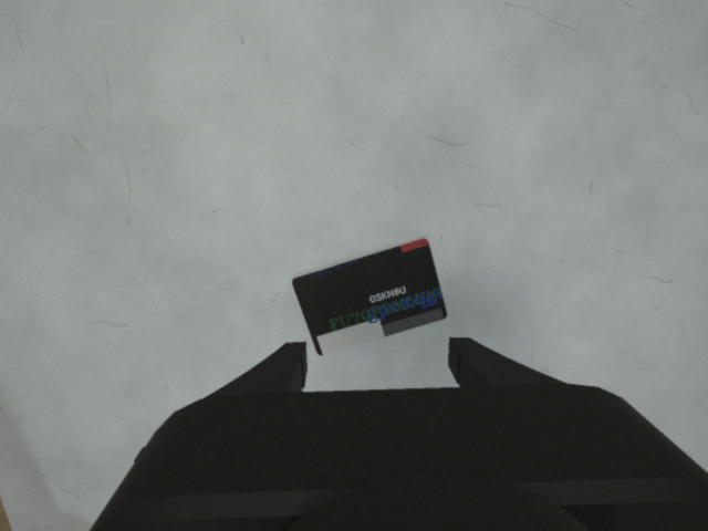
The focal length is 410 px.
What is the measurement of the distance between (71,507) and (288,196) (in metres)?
0.262

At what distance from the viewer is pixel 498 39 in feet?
0.728

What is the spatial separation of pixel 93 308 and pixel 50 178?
0.253 ft

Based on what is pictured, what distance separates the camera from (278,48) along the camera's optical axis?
21.8 cm

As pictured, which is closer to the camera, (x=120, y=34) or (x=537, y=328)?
(x=120, y=34)

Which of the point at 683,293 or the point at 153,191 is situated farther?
the point at 683,293

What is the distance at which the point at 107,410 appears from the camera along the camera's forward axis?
267 mm

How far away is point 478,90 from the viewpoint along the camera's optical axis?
228mm

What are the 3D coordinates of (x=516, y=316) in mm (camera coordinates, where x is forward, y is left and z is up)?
(264, -103, -33)

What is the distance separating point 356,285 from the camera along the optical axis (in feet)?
0.829

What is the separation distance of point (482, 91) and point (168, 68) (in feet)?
0.554

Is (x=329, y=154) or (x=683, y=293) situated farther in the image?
(x=683, y=293)

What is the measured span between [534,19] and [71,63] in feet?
0.801

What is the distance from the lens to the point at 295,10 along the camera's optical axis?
214mm

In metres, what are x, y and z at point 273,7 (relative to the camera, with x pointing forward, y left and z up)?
(0.213, 0.041, 0.133)

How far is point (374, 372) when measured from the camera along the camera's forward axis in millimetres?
269

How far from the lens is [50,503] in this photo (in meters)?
0.282
